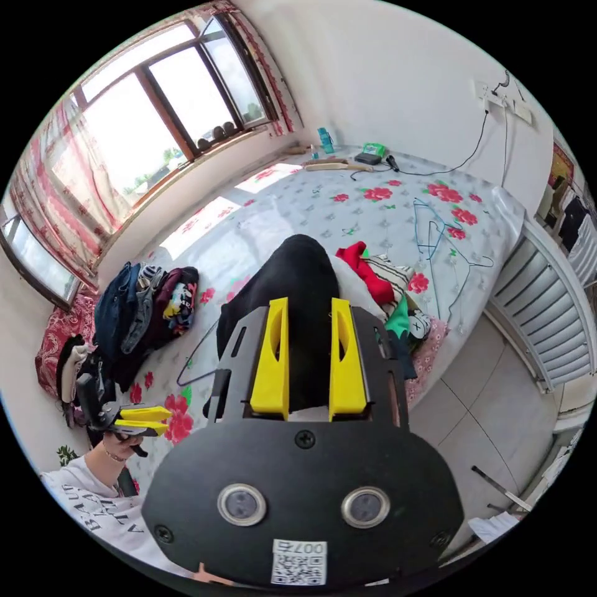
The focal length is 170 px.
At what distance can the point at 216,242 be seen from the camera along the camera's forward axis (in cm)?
87.0

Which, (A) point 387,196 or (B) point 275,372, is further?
(A) point 387,196

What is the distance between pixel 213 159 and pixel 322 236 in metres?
1.496

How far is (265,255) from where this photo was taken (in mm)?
690

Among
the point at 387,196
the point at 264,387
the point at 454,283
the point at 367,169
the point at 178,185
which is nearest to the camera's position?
the point at 264,387

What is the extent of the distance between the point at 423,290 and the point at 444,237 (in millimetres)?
272

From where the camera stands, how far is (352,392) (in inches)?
2.46

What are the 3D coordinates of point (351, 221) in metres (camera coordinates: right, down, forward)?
(0.211, -0.332, 0.644)

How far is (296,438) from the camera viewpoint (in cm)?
4.5

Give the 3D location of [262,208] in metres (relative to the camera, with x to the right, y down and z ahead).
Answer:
(-0.211, -0.551, 0.912)

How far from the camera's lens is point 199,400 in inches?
17.79

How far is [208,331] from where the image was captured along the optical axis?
1.893 ft

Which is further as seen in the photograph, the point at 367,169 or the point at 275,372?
the point at 367,169

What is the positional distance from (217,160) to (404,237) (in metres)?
1.732

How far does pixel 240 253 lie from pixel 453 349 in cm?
84.3

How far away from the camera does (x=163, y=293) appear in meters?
0.507

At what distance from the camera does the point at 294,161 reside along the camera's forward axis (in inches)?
49.70

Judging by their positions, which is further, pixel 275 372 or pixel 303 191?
pixel 303 191

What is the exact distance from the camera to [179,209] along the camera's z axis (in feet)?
4.292

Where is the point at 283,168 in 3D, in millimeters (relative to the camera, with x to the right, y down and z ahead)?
(-128, -1144, 1219)

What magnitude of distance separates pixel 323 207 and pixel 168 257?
1073 millimetres

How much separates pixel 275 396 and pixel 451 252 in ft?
2.222

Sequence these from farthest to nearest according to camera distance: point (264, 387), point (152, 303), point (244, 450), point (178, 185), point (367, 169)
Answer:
1. point (178, 185)
2. point (367, 169)
3. point (152, 303)
4. point (264, 387)
5. point (244, 450)
